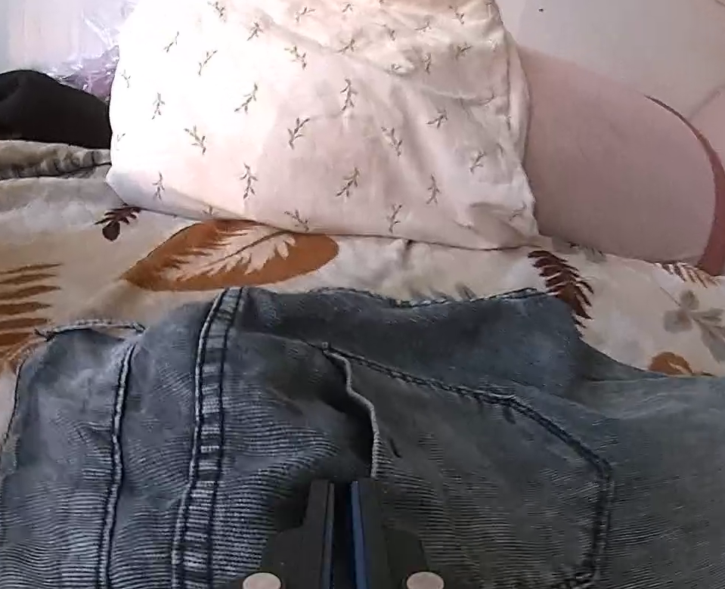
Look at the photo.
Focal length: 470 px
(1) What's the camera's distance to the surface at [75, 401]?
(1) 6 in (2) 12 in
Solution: (1)
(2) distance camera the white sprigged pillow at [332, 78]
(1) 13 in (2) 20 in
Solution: (1)
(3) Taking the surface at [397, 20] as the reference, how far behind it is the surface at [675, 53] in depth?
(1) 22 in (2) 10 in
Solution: (2)
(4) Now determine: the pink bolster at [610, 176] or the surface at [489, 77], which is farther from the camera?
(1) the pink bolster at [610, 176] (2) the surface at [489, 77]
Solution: (1)
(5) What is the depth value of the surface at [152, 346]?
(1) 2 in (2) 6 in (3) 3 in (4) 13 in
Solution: (2)
